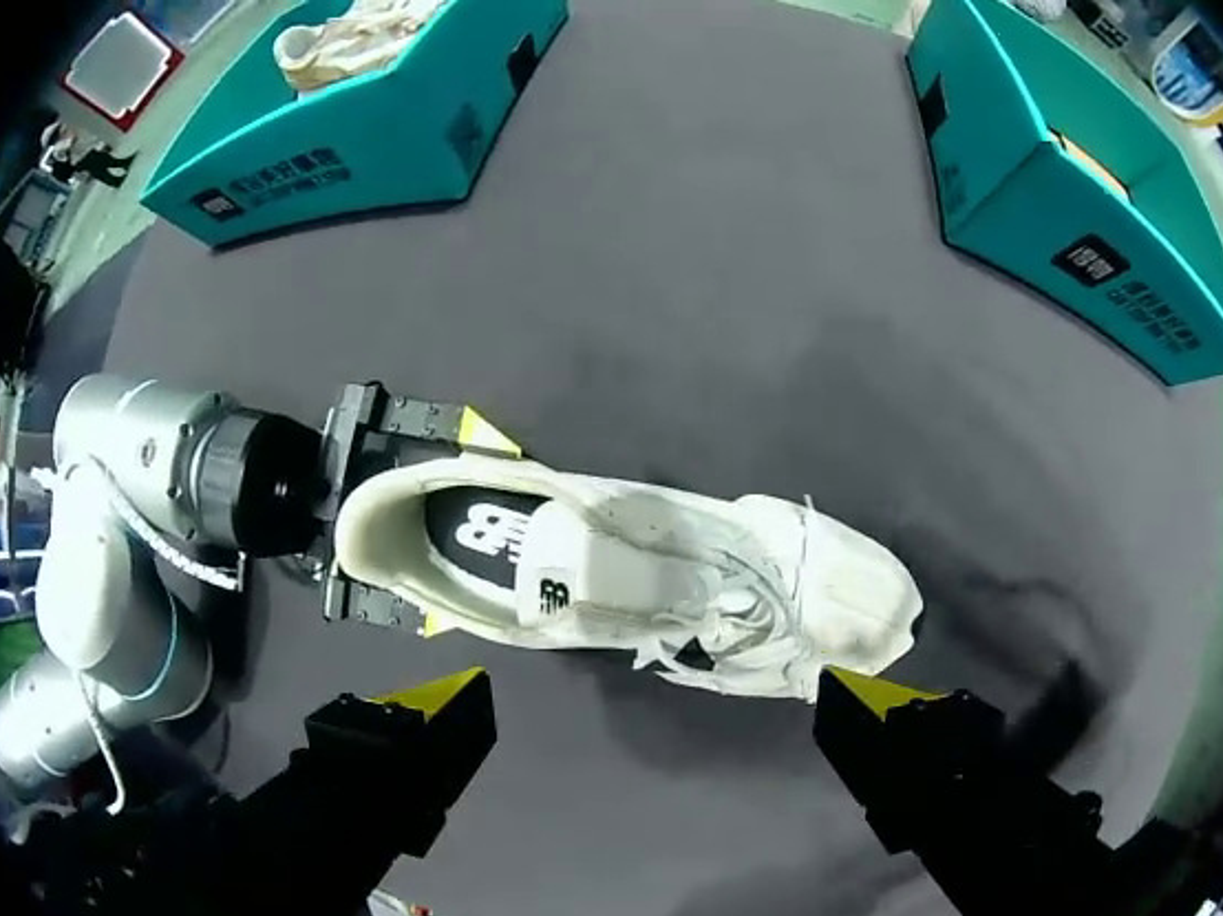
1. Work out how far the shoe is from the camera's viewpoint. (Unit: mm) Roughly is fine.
183 mm.
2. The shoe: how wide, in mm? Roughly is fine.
69 mm.
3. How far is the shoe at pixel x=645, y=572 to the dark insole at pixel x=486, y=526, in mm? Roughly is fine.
97 mm.
